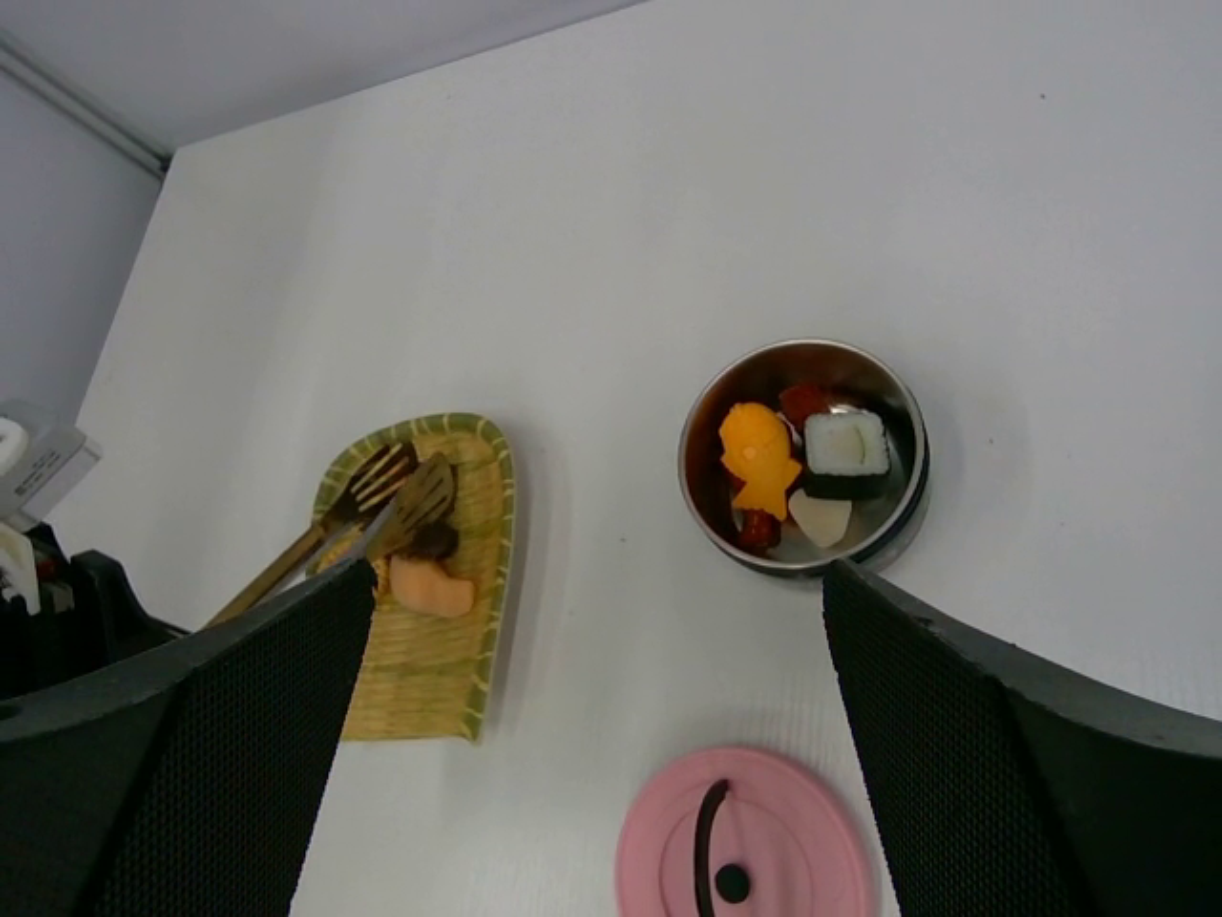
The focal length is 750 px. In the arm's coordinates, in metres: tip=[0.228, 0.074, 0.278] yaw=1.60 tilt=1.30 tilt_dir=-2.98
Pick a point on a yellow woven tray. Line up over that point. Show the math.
Yellow woven tray: pixel (426, 669)
Going straight down, the gripper lands at: (826, 693)
Offset right in the image ≈ -0.236 m
Offset up in the image ≈ 0.022 m
Image right, in the arm's axes = (cos(yaw), sin(yaw)) = (cos(1.60), sin(1.60)) = (-0.029, 1.000)
Image up, in the arm's axes = (-sin(yaw), cos(yaw)) = (-1.000, -0.029)
Move = offset right × image right + offset up × image up = -0.236 × (-0.029, 1.000) + 0.022 × (-1.000, -0.029) = (-0.015, -0.237) m
Goal = tip + move = (0.228, 0.074) + (-0.015, -0.237) = (0.213, -0.163) m
Distance to move = √((-0.015)² + (-0.237)²) = 0.237 m
Lined up already (within 0.02 m)? 0.237 ≥ 0.02, so no
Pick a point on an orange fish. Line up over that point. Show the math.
Orange fish: pixel (757, 457)
Going straight down, the gripper lands at: (826, 693)
Offset right in the image ≈ -0.017 m
Offset up in the image ≈ 0.116 m
Image right, in the arm's axes = (cos(yaw), sin(yaw)) = (cos(1.60), sin(1.60)) = (-0.029, 1.000)
Image up, in the arm's axes = (-sin(yaw), cos(yaw)) = (-1.000, -0.029)
Move = offset right × image right + offset up × image up = -0.017 × (-0.029, 1.000) + 0.116 × (-1.000, -0.029) = (-0.116, -0.020) m
Goal = tip + move = (0.228, 0.074) + (-0.116, -0.020) = (0.112, 0.054) m
Distance to move = √((-0.116)² + (-0.020)²) = 0.118 m
Lined up already (within 0.02 m)? 0.118 ≥ 0.02, so no
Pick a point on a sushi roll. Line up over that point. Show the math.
Sushi roll: pixel (846, 444)
Going straight down, the gripper lands at: (826, 693)
Offset right in the image ≈ 0.028 m
Offset up in the image ≈ 0.118 m
Image right, in the arm's axes = (cos(yaw), sin(yaw)) = (cos(1.60), sin(1.60)) = (-0.029, 1.000)
Image up, in the arm's axes = (-sin(yaw), cos(yaw)) = (-1.000, -0.029)
Move = offset right × image right + offset up × image up = 0.028 × (-0.029, 1.000) + 0.118 × (-1.000, -0.029) = (-0.119, 0.025) m
Goal = tip + move = (0.228, 0.074) + (-0.119, 0.025) = (0.109, 0.099) m
Distance to move = √((-0.119)² + 0.025²) = 0.122 m
Lined up already (within 0.02 m)? 0.122 ≥ 0.02, so no
